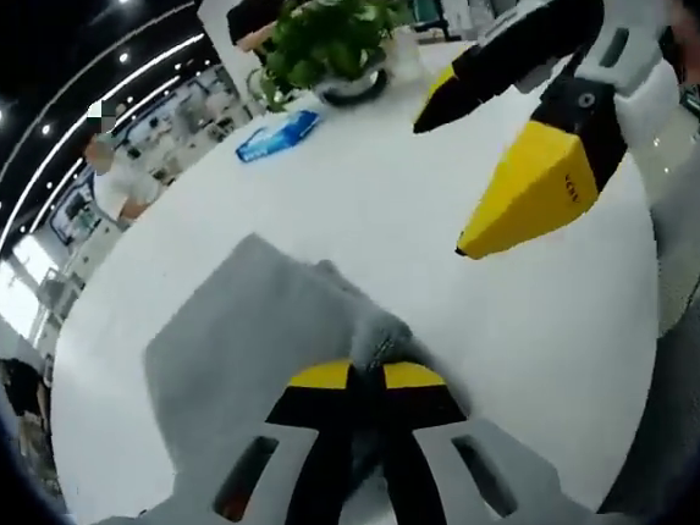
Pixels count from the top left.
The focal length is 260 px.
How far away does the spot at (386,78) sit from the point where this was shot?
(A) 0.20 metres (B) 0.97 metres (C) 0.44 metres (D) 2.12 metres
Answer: (C) 0.44 metres
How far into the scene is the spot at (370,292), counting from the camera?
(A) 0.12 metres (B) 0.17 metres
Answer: (B) 0.17 metres
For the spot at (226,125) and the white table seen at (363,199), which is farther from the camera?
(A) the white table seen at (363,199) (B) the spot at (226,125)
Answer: (B) the spot at (226,125)
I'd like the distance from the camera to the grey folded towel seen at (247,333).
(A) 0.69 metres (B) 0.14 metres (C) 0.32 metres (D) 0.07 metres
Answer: (B) 0.14 metres
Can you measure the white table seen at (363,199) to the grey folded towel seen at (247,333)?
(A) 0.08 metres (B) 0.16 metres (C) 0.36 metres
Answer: (B) 0.16 metres
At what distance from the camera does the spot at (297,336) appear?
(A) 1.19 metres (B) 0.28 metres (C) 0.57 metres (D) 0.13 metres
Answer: (D) 0.13 metres
